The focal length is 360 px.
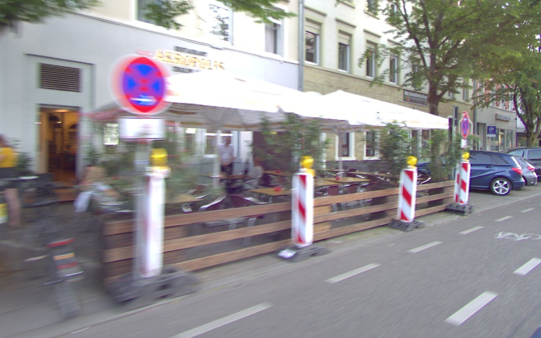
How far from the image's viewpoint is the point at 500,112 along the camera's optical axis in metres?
29.9

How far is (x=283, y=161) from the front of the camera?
5.63 m

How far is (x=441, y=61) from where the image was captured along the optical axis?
12.1m

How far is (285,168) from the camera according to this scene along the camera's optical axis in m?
5.59

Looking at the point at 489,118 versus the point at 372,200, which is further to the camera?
the point at 489,118

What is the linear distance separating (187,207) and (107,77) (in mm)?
4146

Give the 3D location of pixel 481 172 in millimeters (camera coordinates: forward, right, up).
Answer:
(13079, 7608, -96)

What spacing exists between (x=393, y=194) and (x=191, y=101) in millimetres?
4652

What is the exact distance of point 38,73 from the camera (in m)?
8.49

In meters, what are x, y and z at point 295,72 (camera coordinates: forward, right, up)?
(14.18, 1.00, 3.74)

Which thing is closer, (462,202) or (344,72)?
(462,202)

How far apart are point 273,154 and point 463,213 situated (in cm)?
572

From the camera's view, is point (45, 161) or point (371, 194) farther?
point (45, 161)

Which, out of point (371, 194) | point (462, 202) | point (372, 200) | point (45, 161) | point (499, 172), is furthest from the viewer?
point (499, 172)

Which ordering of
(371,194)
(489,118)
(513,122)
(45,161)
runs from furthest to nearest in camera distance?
(513,122)
(489,118)
(45,161)
(371,194)

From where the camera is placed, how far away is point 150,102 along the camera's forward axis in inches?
145

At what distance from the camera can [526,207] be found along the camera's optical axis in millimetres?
10057

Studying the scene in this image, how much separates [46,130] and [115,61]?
3.35 metres

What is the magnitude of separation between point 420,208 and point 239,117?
5.25 metres

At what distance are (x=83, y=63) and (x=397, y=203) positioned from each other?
8343 mm

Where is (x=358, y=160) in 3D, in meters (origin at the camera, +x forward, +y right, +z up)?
(17.17, 4.19, 0.42)

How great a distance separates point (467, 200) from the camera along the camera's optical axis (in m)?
11.1

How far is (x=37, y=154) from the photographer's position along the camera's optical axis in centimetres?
860
